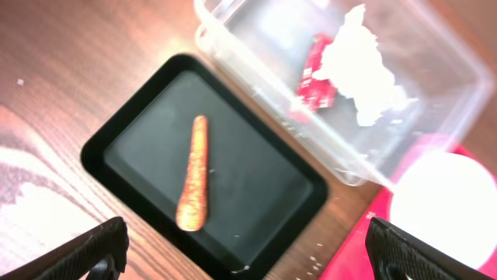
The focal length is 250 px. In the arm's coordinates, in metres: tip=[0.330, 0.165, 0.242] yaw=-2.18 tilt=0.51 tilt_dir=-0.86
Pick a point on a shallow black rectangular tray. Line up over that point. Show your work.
Shallow black rectangular tray: pixel (268, 190)
Going straight down, the gripper lands at: (222, 172)
Offset right in the image ≈ 0.064 m
Offset up in the image ≈ -0.026 m
Image right, in the arm's axes = (cos(yaw), sin(yaw)) = (cos(-2.18), sin(-2.18)) = (-0.572, -0.820)
Image up, in the arm's axes = (-sin(yaw), cos(yaw)) = (0.820, -0.572)
Move = offset right * image right + offset up * image up = 0.064 * (-0.572, -0.820) + (-0.026) * (0.820, -0.572) = (-0.058, -0.038) m
Target = tip + move = (0.330, 0.165) + (-0.058, -0.038) = (0.272, 0.127) m
Length of the move = sqrt((-0.058)^2 + (-0.038)^2) = 0.069 m
Lined up to begin with (within 0.02 m)? 0.069 >= 0.02, so no
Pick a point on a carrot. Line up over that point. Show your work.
Carrot: pixel (192, 205)
Going straight down, the gripper lands at: (222, 172)
Offset right in the image ≈ -0.037 m
Offset up in the image ≈ -0.037 m
Image right, in the arm's axes = (cos(yaw), sin(yaw)) = (cos(-2.18), sin(-2.18)) = (-0.572, -0.820)
Image up, in the arm's axes = (-sin(yaw), cos(yaw)) = (0.820, -0.572)
Move = offset right * image right + offset up * image up = -0.037 * (-0.572, -0.820) + (-0.037) * (0.820, -0.572) = (-0.009, 0.052) m
Target = tip + move = (0.330, 0.165) + (-0.009, 0.052) = (0.321, 0.217) m
Length of the move = sqrt((-0.009)^2 + 0.052^2) = 0.053 m
Lined up to begin with (within 0.02 m)? 0.053 >= 0.02, so no
